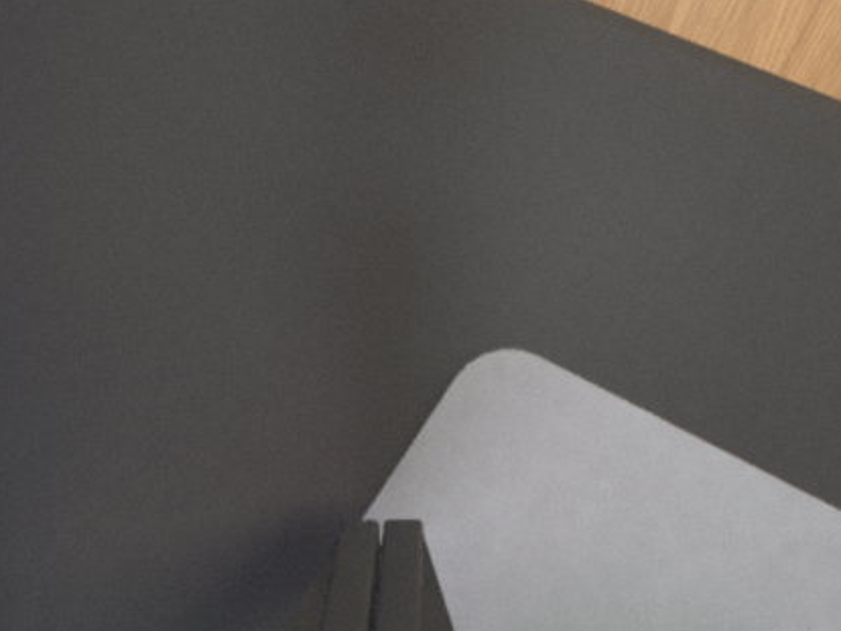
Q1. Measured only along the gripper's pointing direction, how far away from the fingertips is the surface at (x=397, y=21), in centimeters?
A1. Something like 0.8 centimeters.

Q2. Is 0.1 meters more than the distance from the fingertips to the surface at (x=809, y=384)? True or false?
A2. true

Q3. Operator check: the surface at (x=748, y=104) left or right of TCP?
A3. Right, that's it.

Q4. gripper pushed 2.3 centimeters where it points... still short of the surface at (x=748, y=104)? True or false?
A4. false

